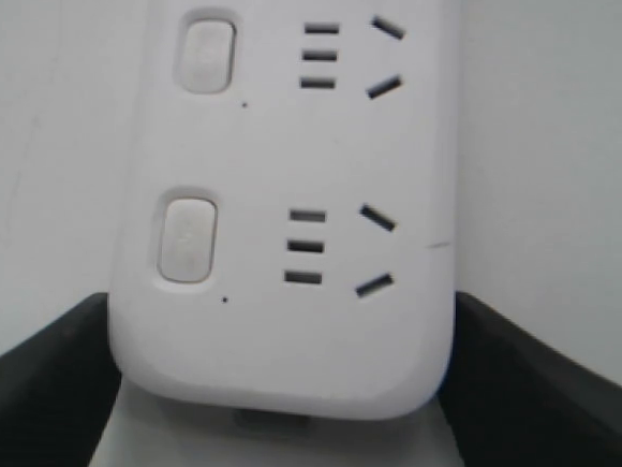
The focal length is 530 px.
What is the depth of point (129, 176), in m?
0.116
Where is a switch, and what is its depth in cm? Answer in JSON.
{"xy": [187, 249], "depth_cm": 10.8}
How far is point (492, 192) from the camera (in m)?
0.135
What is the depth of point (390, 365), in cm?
9.9
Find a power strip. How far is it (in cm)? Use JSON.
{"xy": [282, 283], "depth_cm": 10.4}
